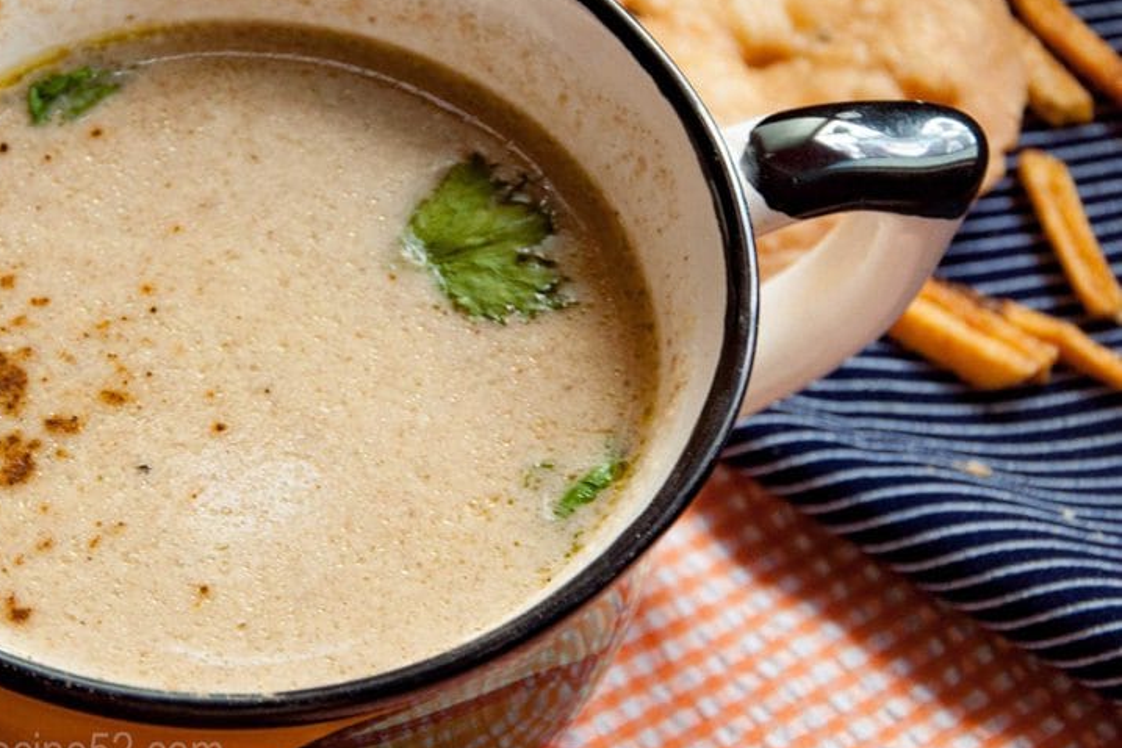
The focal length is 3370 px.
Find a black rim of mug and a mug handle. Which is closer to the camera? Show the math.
Black rim of mug: at (310, 697), depth: about 31.6 cm
Mug handle: at (877, 238), depth: about 35.5 cm
Depths: 31.6 < 35.5
Answer: black rim of mug
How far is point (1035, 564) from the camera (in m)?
0.403
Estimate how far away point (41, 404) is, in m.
0.361
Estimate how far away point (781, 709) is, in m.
0.401
